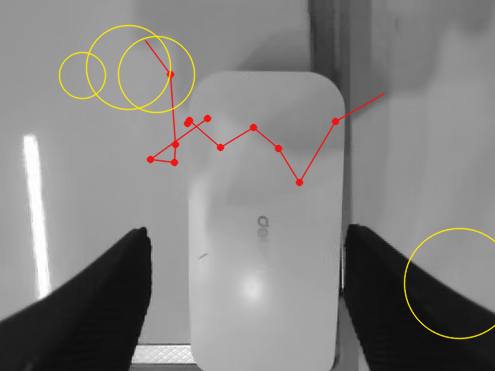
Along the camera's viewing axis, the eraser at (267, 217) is 15cm out.
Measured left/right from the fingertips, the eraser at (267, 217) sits 1cm to the right.
